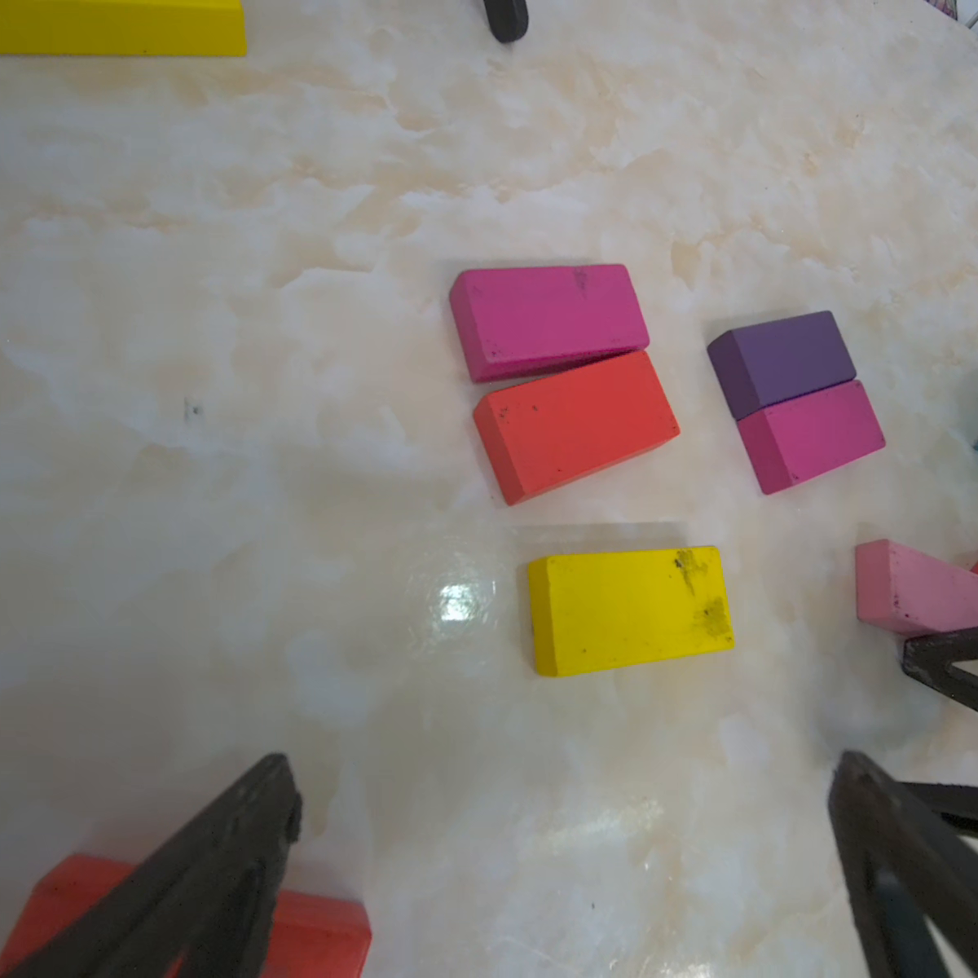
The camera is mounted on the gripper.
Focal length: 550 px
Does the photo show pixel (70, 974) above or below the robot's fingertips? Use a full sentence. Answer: Pixel (70, 974) appears below the robot's fingertips in the photo.
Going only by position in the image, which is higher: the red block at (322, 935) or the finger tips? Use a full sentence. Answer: The finger tips are higher in the image.
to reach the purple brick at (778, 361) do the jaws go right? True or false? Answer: True.
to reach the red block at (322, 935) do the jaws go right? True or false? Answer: False.
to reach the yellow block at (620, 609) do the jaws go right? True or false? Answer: True.
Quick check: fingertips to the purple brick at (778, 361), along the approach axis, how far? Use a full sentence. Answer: The purple brick at (778, 361) lies ahead of the gripper tips, along the gripper axis, by 140 mm.
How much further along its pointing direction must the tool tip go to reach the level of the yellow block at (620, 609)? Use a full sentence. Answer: The approach-axis offset between the TCP and the yellow block at (620, 609) is 59 mm.
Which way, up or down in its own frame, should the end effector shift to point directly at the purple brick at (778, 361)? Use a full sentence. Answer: For pointing at the purple brick at (778, 361), the required vertical shift in the gripper frame is up.
